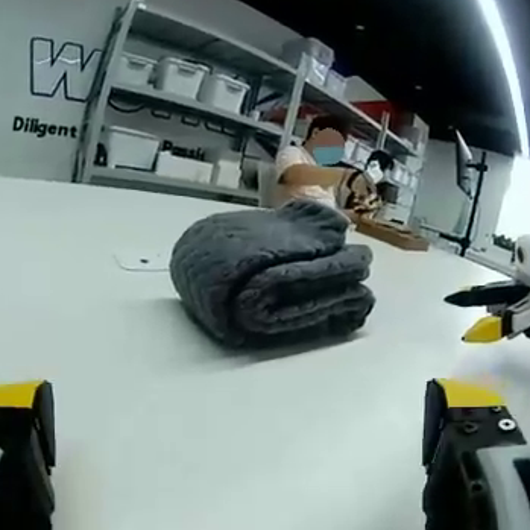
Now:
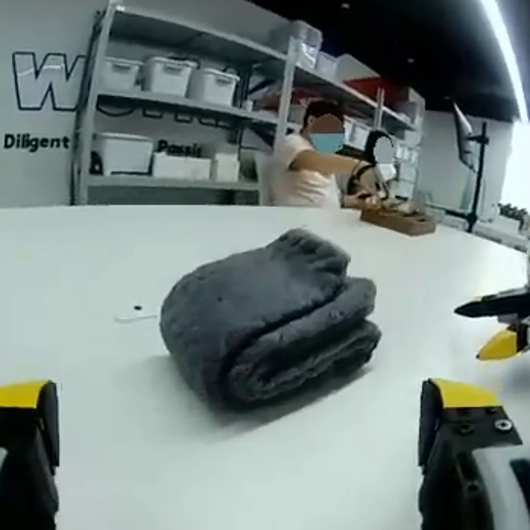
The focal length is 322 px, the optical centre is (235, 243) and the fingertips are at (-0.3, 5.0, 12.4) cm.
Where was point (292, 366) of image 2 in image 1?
[294, 305]
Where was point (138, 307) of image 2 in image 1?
[145, 260]
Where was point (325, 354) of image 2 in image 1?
[324, 303]
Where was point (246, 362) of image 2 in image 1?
[255, 287]
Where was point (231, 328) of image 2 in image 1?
[241, 257]
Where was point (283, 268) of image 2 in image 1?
[288, 224]
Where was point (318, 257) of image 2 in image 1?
[321, 217]
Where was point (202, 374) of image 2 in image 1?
[211, 296]
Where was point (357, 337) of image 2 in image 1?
[352, 297]
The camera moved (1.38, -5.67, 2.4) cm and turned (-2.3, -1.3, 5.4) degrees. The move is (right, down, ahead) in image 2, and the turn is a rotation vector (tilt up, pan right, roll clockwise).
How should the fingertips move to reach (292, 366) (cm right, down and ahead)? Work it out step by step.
Same point in image 1: (294, 305)
Lens distortion: too large to triangulate
Estimated depth ≈ 22.1 cm
Right of the camera ≈ 4.1 cm
Down from the camera ≈ 9.0 cm
Offset = (right, down, depth) − fingertips = (4.1, 9.0, 22.1) − (-0.3, 5.0, 12.4) = (4.4, 4.0, 9.7) cm
Is that point where the fingertips would close? no
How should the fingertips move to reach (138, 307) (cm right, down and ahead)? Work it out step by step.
Same point in image 1: (145, 260)
Lens distortion: small
Corrected for the turn = (145, 260) rotated by (2.3, 1.3, -5.4) degrees = (154, 255)
Disparity in y = 255 − 307 = -52 px
Pixels from centre = 255 − 243 = 12 px
Depth = (focal length × move down − pixels from centre × move ahead) ÷ disparity = (322 × (-5.67) − 12 × 2.4) ÷ (-52) = (-1825.74 − 28.8) ÷ (-52) = -1854.54 ÷ (-52) = 35.7 cm
Right of the camera ≈ -11.3 cm
Down from the camera ≈ 7.5 cm
Offset = (right, down, depth) − fingertips = (-11.3, 7.5, 35.7) − (-0.3, 5.0, 12.4) = (-11.0, 2.5, 23.3) cm
Is that point where the fingertips would close? no
